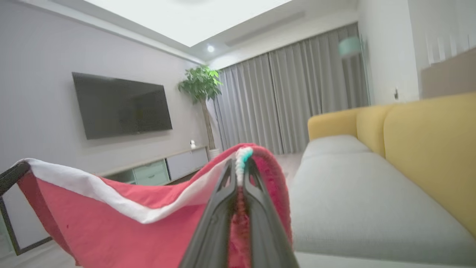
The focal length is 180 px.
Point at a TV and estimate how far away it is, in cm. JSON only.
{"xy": [121, 104], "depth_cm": 228.3}
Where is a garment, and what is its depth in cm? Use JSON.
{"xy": [123, 220], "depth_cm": 16.6}
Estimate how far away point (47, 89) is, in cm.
169.6
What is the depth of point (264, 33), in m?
3.460
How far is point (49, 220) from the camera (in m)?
0.179
